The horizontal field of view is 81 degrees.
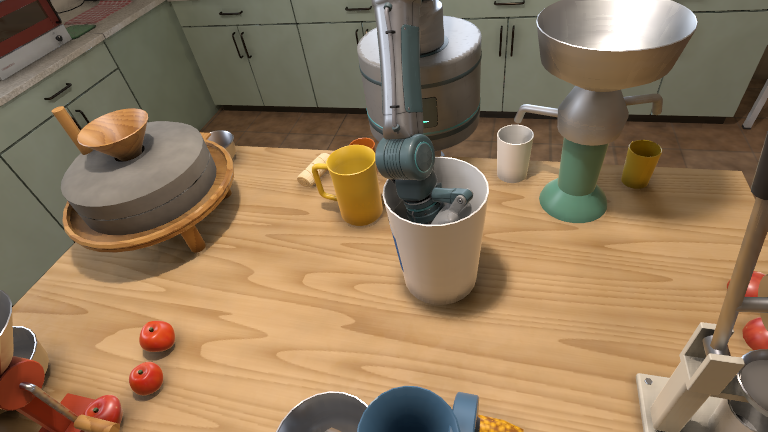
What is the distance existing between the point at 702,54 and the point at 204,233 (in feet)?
8.043

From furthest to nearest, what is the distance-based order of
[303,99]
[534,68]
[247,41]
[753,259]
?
[303,99], [247,41], [534,68], [753,259]

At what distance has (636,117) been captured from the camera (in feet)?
8.593

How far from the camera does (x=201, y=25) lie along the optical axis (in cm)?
280.9

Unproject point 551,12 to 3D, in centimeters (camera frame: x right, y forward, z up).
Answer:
(31.6, 85.2, 38.4)

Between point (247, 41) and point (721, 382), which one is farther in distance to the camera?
point (247, 41)

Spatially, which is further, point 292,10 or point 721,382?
point 292,10

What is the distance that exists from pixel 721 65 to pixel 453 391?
2389mm

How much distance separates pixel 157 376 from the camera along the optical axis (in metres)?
0.824

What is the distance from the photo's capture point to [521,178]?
44.25 inches

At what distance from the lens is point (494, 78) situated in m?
2.582

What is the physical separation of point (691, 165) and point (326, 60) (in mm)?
2097

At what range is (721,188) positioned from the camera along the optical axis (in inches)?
40.58

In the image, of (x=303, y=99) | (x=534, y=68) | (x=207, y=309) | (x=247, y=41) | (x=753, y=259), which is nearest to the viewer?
(x=753, y=259)

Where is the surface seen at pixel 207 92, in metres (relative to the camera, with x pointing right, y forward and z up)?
(-1.259, 3.224, 0.881)

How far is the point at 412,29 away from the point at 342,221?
53.2 centimetres

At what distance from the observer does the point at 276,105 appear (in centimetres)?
309.9

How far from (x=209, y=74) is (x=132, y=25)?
569 millimetres

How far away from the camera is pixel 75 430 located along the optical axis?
0.789 meters

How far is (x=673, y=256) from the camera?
91.3cm

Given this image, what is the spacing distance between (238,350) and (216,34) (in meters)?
2.515

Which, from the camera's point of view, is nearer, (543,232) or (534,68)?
(543,232)

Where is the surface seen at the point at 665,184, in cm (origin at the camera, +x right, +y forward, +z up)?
(66.1, 106.2, 7.4)
